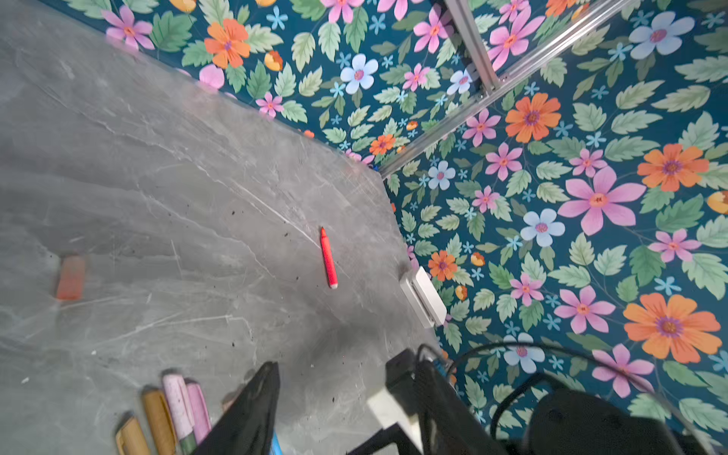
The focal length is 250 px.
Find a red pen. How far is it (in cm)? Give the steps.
Position in the image: (328, 258)
Edges: (321, 226), (334, 288)
Size in the image = √((334 - 321)² + (288 - 226)²) = 63 px
True size ≈ 12.2 cm
Depth = focal length · true size / size in the image = 250 · 12.2 / 63 = 48.4 cm
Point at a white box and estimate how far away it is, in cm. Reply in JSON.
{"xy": [423, 295], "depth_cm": 66.4}
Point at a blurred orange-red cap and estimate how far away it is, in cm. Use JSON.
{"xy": [71, 278], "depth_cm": 23.7}
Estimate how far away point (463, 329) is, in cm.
74.0
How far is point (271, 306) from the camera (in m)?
0.385
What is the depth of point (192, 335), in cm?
29.7
